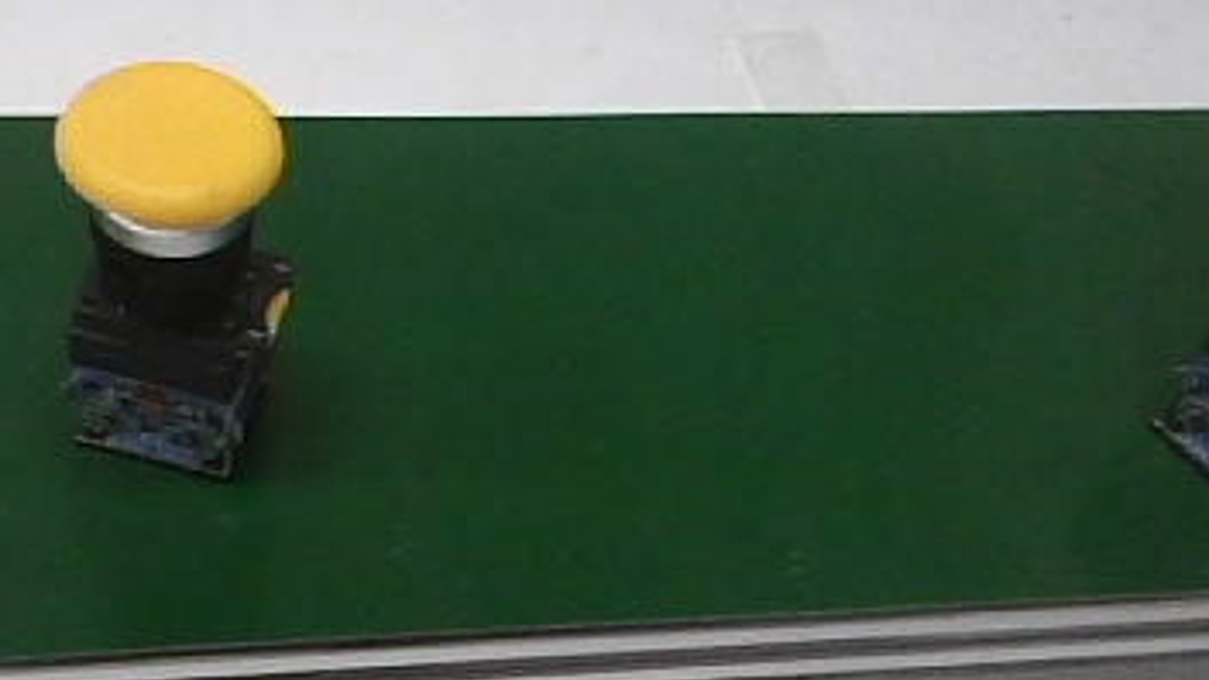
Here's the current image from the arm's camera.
Prompt: Hey, how wide's the yellow button?
Response: ~3.8 centimeters

Prompt: Depth of the yellow button from the viewer?
Response: ~28.3 centimeters

